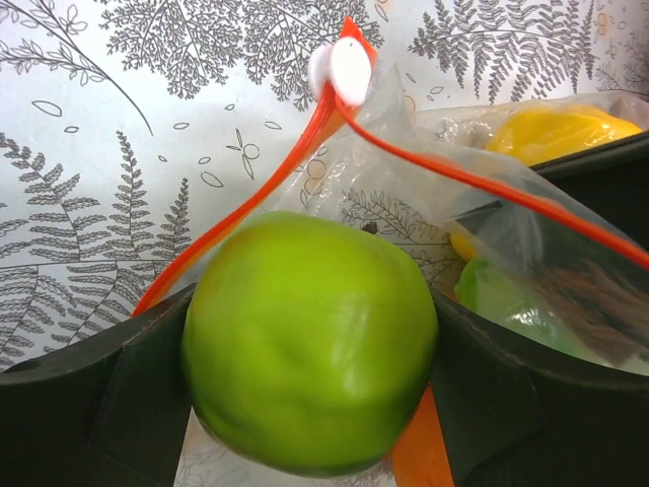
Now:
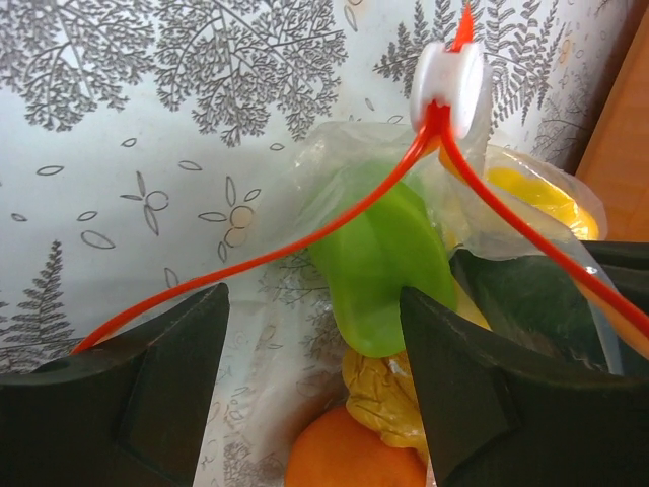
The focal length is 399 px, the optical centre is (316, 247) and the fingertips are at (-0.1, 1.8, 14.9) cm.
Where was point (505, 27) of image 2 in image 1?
[527, 8]
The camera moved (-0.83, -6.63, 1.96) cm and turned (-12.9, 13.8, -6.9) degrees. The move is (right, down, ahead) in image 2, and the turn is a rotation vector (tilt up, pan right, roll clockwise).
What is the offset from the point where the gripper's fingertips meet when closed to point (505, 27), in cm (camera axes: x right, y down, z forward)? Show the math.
In image 1: (527, 8)
Lens distortion: small
Without the rotation = (527, 8) rotated by (12.9, -13.8, 6.9) degrees = (472, -73)
Parallax in y = -73 - 27 = -100 px
Pixels from centre = -73 - 247 = -320 px
Depth = (focal length * move down - pixels from centre * move ahead) / parallax = (399 * (-6.63) - (-320) * 1.96) / (-100) = (-2645.37 - (-627.2)) / (-100) = -2018.17 / (-100) = 20.2 cm
Right of the camera ~ 9.7 cm
Down from the camera ~ -11.3 cm
Offset = (right, down, depth) - fingertips = (9.7, -11.3, 20.2) - (-0.1, 1.8, 14.9) = (9.8, -13.1, 5.3) cm
Would closing now pinch that exact spot? no
